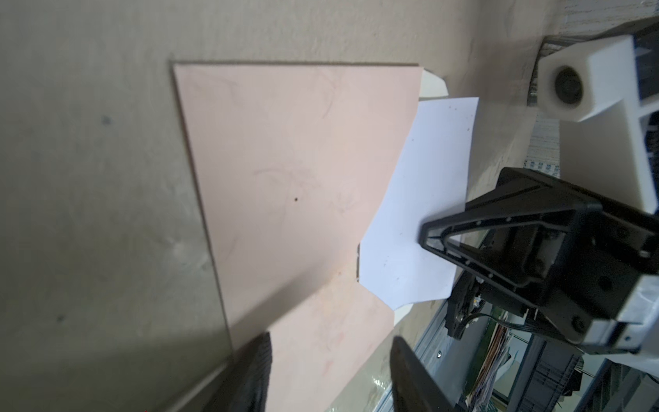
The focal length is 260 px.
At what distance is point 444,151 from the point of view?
146 millimetres

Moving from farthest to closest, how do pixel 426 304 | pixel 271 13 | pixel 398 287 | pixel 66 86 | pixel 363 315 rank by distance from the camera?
pixel 426 304, pixel 398 287, pixel 363 315, pixel 271 13, pixel 66 86

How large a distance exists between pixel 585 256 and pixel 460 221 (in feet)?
0.222

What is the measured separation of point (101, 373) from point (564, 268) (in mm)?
208

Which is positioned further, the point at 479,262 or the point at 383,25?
the point at 479,262

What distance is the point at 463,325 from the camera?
341mm

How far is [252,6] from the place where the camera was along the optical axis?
6.2 centimetres

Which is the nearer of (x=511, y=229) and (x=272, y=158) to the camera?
(x=272, y=158)

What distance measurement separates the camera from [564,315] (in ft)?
0.482

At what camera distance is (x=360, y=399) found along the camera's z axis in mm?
188

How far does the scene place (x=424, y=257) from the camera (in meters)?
0.175

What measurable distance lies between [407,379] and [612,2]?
0.630 m

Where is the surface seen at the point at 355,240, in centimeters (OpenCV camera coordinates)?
(1.2, 1.5, 12.3)

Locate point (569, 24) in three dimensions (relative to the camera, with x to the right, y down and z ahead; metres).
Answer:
(0.406, -0.287, 0.439)

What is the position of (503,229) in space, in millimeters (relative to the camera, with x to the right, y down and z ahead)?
(115, 14, 174)

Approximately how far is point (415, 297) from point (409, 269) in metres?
0.027

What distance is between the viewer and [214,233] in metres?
0.072

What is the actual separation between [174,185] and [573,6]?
0.650 metres

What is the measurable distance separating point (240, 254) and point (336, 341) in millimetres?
84

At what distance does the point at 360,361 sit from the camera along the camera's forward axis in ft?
0.556

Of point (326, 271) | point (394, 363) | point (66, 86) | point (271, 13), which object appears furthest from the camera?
point (326, 271)

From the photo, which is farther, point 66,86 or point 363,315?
point 363,315

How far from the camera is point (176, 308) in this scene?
70 mm
